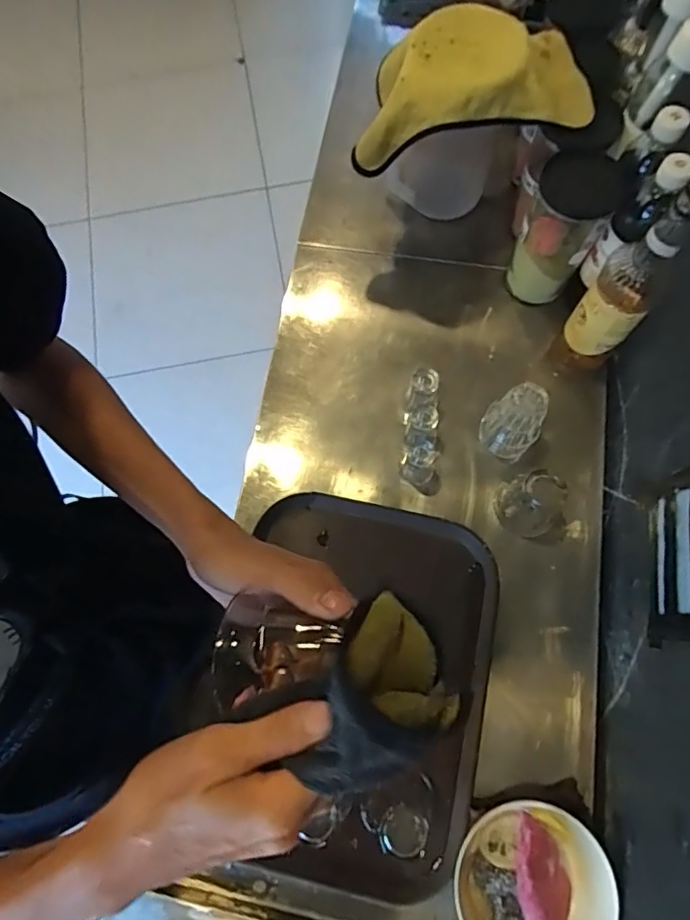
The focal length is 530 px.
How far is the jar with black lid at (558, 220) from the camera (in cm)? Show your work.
Edges: (595, 153), (530, 304)
Actual span ≈ 21.1 cm
Span in pixels = √((595 − 530)² + (304 − 153)²) = 164 px
Distance from the camera = focal length × actual span / span in pixels = 530 × 21.1 / 164 = 68.2 cm
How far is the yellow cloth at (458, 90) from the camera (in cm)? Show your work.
Edges: (351, 152), (592, 94)
Actual span ≈ 30.2 cm
Span in pixels = √((592 − 351)² + (152 − 94)²) = 248 px
Distance from the camera = focal length × actual span / span in pixels = 530 × 30.2 / 248 = 64.5 cm
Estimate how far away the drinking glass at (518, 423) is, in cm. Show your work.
Edges: (535, 383), (494, 457)
Actual span ≈ 10.5 cm
Span in pixels = √((535 − 494)² + (457 − 383)²) = 85 px
Distance from the camera = focal length × actual span / span in pixels = 530 × 10.5 / 85 = 65.5 cm
